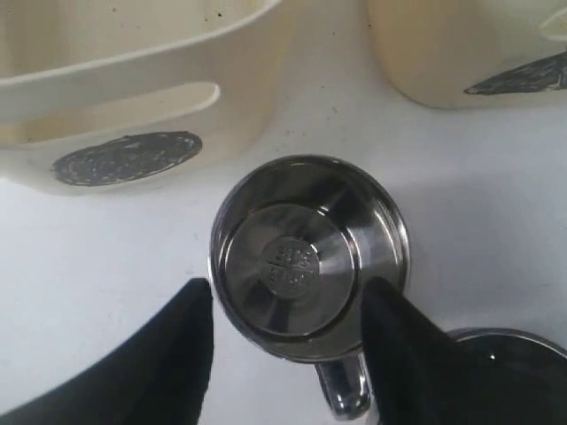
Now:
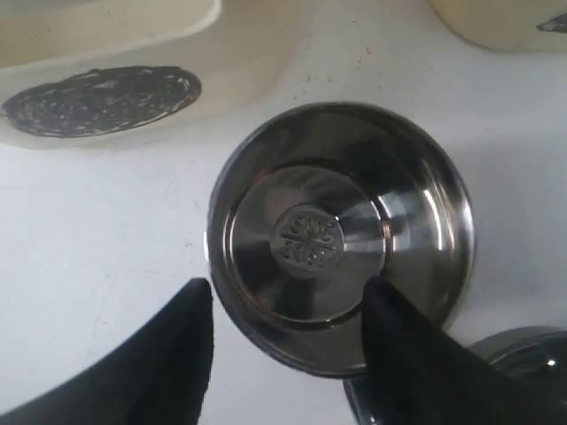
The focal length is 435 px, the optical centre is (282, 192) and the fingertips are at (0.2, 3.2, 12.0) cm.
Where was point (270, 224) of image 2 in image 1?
[258, 253]
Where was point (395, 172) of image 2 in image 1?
[352, 205]
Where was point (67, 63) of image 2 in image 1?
[107, 132]
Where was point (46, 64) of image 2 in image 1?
[91, 134]
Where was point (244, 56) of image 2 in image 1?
[235, 121]
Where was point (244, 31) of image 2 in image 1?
[237, 105]
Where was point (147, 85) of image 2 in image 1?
[162, 144]
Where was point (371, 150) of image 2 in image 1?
[333, 188]
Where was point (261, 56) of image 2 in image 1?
[249, 119]
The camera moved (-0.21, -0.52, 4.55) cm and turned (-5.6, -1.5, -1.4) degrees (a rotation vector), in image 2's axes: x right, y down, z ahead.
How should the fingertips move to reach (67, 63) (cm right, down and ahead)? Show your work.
Match in image 1: (107, 132)
Lens distortion: small
With the camera's turn undone = (107, 132) rotated by (5.6, 1.5, 1.4) degrees = (119, 85)
Shift in x = 119 − 67 = 52 px
Pixels from centre = 119 − 282 = -163 px
Depth = (focal length × move right − pixels from centre × move ahead) / shift = (435 × (-0.21) − (-163) × 4.55) / 52 = (-91.35 − (-741.65)) / 52 = 650.3 / 52 = 12.5 cm
Right of the camera = (x − centre x) × depth / focal length = (67 − 282) × 12.5 / 435 = -6.2 cm
Down from the camera = (y − centre y) × depth / focal length = (63 − 192) × 12.5 / 435 = -3.7 cm
Offset = (right, down, depth) − fingertips = (-6.2, -3.7, 12.5) − (0.2, 3.2, 12.0) = (-6.4, -6.9, 0.5) cm
Between the fingers? no
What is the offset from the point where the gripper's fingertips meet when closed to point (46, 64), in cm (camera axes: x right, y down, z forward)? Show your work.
Match in image 1: (91, 134)
Lens distortion: small
With the camera's turn undone = (91, 134) rotated by (5.6, 1.5, 1.4) degrees = (103, 86)
Shift in x = 103 − 46 = 57 px
Pixels from centre = 103 − 282 = -179 px
Depth = (focal length × move right − pixels from centre × move ahead) / shift = (435 × (-0.21) − (-179) × 4.55) / 57 = (-91.35 − (-814.45)) / 57 = 723.1 / 57 = 12.7 cm
Right of the camera = (x − centre x) × depth / focal length = (46 − 282) × 12.7 / 435 = -6.9 cm
Down from the camera = (y − centre y) × depth / focal length = (64 − 192) × 12.7 / 435 = -3.7 cm
Offset = (right, down, depth) − fingertips = (-6.9, -3.7, 12.7) − (0.2, 3.2, 12.0) = (-7.1, -6.9, 0.7) cm
Between the fingers? no
